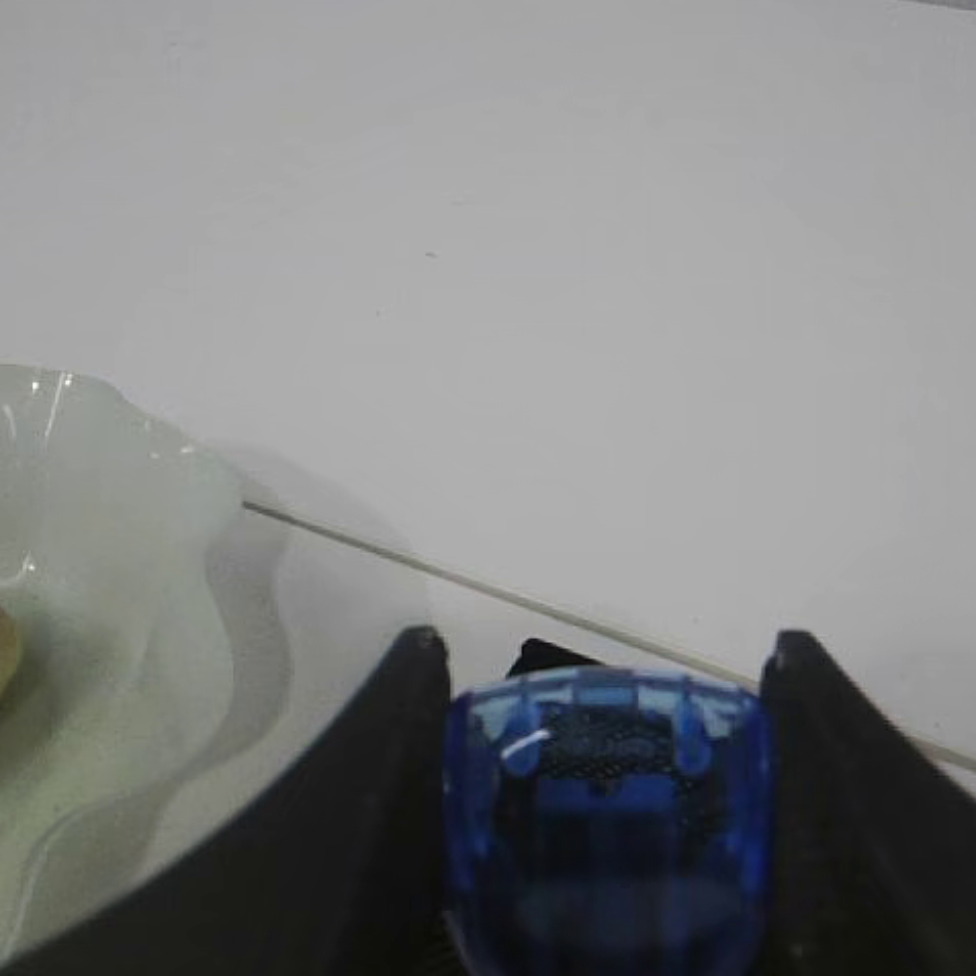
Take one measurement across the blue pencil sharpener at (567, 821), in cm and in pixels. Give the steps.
Actual size ≈ 3.2 cm
Opposite edges: (447, 821), (770, 821)
Size in the image = 770 - 447 = 323 px
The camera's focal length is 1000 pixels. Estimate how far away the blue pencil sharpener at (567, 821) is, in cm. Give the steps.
Depth = focal length × actual size / size in the image = 1000 × 3.2 / 323 = 9.9 cm
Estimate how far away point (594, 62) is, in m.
0.614
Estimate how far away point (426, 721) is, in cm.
9.5
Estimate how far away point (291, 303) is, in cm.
43.7
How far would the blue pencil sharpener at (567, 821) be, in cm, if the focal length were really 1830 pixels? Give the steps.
Depth = focal length × actual size / size in the image = 1830 × 3.2 / 323 = 18.1 cm
